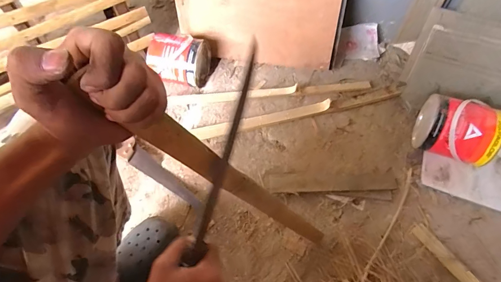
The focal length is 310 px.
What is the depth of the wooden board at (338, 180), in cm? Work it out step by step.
Edge pixels: (263, 183), (395, 180)
True span ≈ 34.9 cm
Apparent span = √((395 - 263)² + (183 - 180)²) = 132 px
Depth = focal length · true span / apparent span = 310 · 34.9 / 132 = 82.0 cm
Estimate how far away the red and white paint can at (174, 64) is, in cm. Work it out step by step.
Edge pixels: (145, 60), (211, 60)
True span ≈ 21.2 cm
Apparent span = 211 - 145 = 66 px
Depth = focal length · true span / apparent span = 310 · 21.2 / 66 = 99.6 cm
